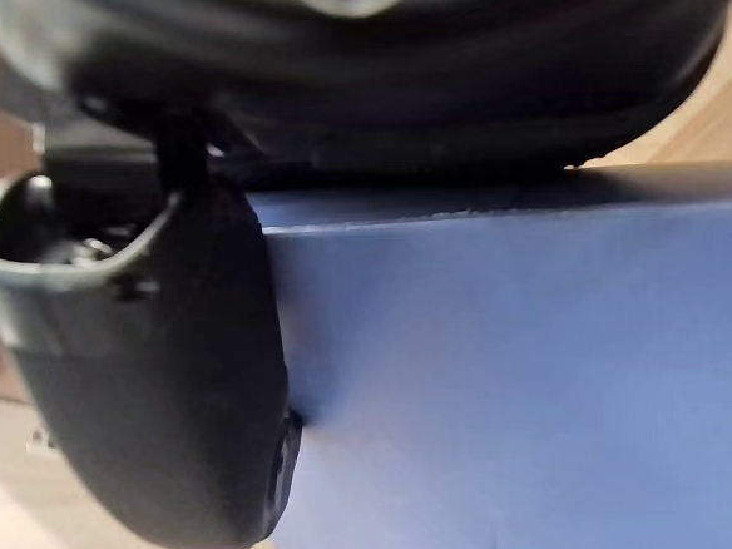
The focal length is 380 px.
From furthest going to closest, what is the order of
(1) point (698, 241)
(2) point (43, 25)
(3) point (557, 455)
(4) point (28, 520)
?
(4) point (28, 520) → (3) point (557, 455) → (1) point (698, 241) → (2) point (43, 25)

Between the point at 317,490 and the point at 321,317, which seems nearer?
the point at 321,317

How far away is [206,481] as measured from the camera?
0.063 metres

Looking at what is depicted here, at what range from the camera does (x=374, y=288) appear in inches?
2.83

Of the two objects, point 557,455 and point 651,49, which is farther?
point 557,455

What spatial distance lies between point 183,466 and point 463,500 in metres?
0.068

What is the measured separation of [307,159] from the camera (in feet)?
0.210

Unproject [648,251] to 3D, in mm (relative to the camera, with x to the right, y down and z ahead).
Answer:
(49, -4, 65)

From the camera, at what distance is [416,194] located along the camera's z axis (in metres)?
0.068

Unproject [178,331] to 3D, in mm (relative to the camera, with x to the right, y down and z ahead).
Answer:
(-25, 8, 51)

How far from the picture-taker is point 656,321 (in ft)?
0.218

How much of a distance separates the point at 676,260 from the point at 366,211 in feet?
0.178

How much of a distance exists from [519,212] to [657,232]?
0.95 inches

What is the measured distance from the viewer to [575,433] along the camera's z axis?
8.0 centimetres

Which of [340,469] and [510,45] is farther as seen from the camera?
[340,469]

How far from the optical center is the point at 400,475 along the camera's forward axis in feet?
0.305

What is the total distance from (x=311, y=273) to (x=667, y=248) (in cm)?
6.3

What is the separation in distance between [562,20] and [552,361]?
5.6cm

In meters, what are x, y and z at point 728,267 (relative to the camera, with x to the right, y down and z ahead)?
(0.063, -0.001, 0.063)

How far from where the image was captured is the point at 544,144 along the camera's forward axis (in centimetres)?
6.2

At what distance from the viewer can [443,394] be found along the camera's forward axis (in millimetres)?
80

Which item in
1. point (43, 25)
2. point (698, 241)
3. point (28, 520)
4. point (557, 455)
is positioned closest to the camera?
point (43, 25)

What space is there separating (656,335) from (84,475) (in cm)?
10.2
